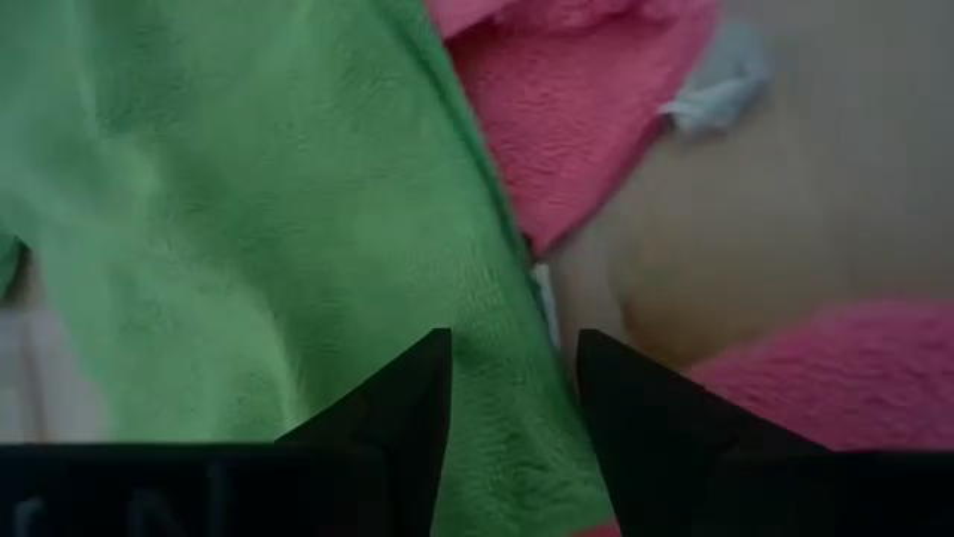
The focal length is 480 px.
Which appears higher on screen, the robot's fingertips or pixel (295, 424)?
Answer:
the robot's fingertips
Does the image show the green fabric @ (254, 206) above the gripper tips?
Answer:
yes
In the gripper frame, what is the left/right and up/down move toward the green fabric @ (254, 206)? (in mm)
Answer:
left by 77 and up by 25
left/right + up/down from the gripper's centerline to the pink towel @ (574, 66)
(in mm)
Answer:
right by 12 and up by 62
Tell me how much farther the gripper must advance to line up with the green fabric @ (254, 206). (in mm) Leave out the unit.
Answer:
44
